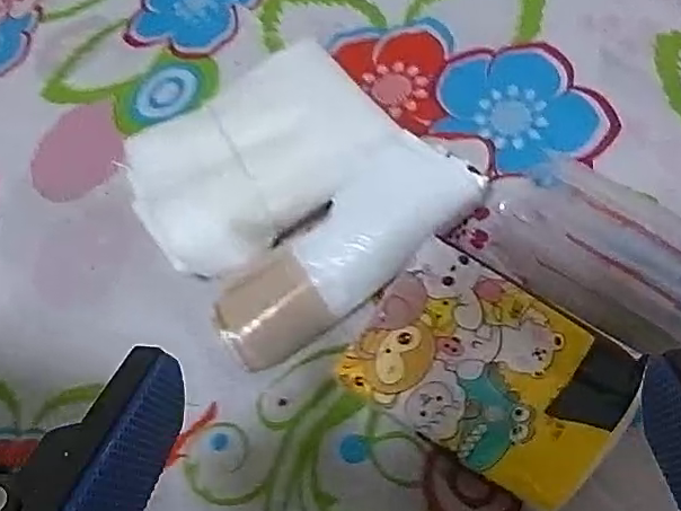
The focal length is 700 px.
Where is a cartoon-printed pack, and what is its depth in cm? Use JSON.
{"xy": [494, 376], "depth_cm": 17.4}
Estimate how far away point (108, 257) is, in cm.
23.9
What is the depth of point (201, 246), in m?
0.211
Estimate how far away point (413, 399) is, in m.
0.173
